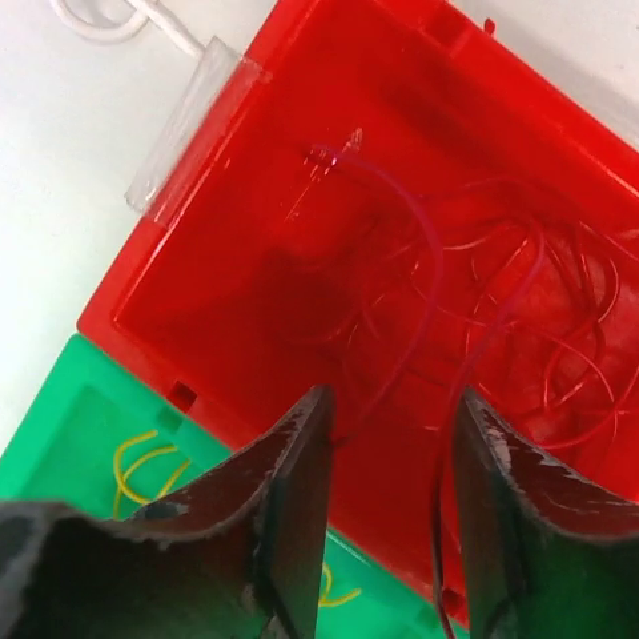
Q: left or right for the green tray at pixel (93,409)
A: left
